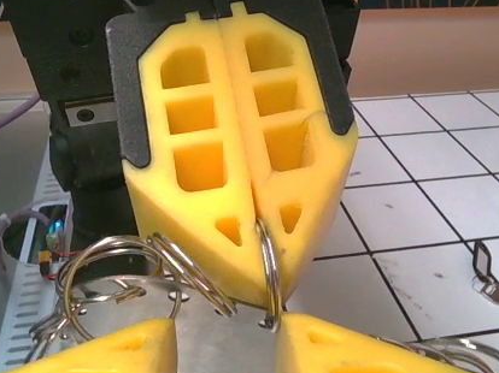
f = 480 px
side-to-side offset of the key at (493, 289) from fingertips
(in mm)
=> 247 millimetres right.
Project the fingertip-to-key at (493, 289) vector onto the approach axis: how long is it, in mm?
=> Approx. 260 millimetres.
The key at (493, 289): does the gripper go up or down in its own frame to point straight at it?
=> Down.
